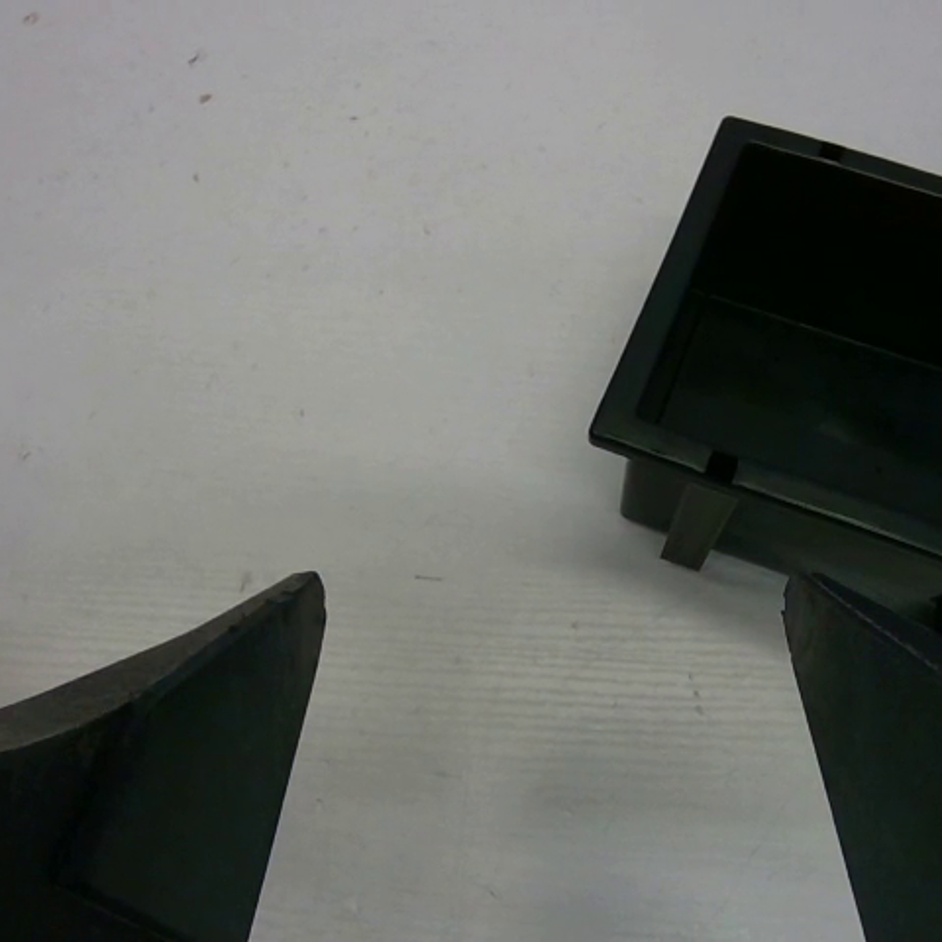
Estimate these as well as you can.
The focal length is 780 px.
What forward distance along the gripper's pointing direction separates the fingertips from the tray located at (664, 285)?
roughly 0.095 m
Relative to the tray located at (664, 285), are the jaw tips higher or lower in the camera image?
lower
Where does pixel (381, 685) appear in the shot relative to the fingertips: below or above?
below
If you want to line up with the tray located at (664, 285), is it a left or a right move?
right
